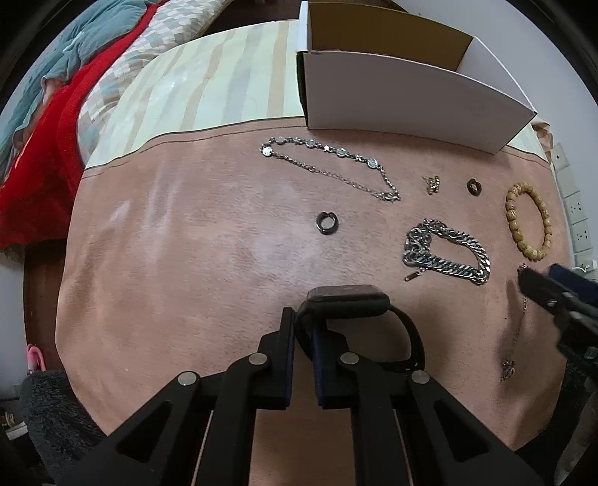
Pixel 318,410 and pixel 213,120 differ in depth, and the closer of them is pixel 318,410.
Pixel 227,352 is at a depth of 13.3 cm.
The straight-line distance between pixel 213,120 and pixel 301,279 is 15.7 cm.
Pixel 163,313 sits 14.0 cm from the camera.
